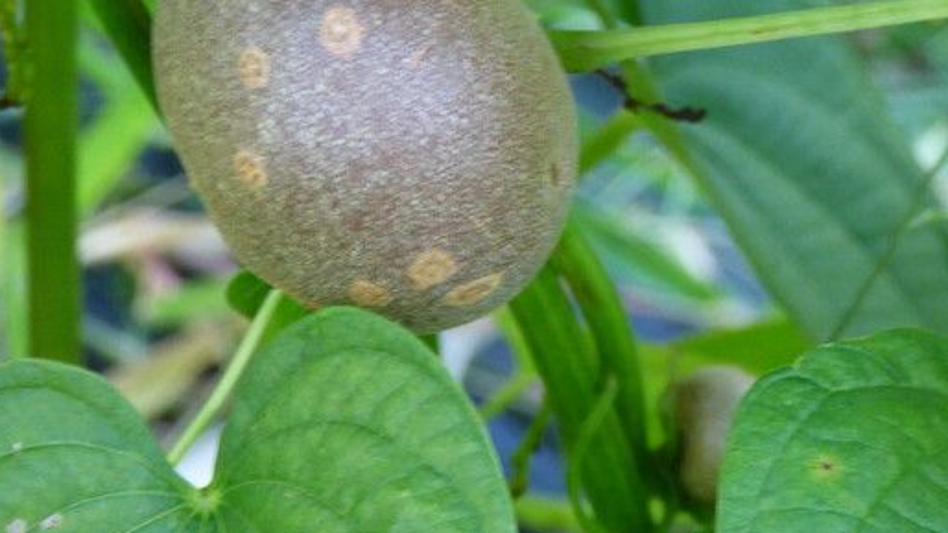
From the lens, the green stem at (50, 152) is about 453 millimeters away.
The camera depth at the aerial tuber at (360, 94) is 326 millimeters.
Between the aerial tuber at (360, 94) and the green stem at (50, 152), the distance is 139 millimeters.
